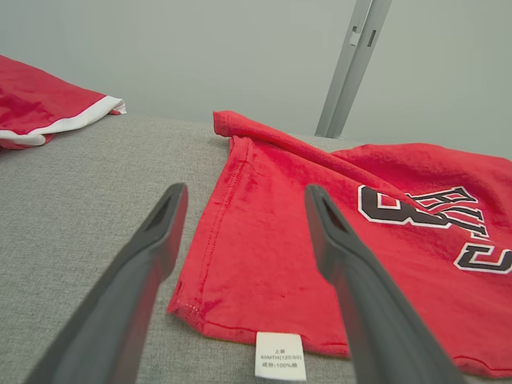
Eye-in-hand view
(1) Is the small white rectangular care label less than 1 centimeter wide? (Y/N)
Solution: N
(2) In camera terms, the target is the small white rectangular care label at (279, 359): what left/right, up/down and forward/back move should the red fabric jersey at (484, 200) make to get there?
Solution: 23.7 centimeters left, 7.4 centimeters down, 14.3 centimeters back
